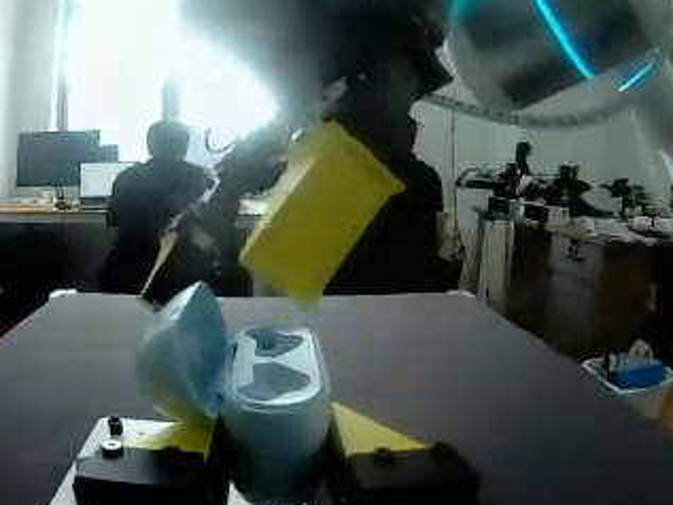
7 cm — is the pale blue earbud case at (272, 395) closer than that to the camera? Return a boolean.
False

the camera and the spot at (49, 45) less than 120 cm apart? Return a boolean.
False

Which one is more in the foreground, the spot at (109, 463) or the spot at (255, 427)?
That's the spot at (109, 463).

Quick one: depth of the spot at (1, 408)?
Roughly 29.3 cm from the viewpoint.

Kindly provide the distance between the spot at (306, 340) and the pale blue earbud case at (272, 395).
2.1 cm or so.

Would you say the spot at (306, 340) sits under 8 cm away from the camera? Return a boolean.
False

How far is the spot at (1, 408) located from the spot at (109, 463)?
Straight line: 34.5 cm.

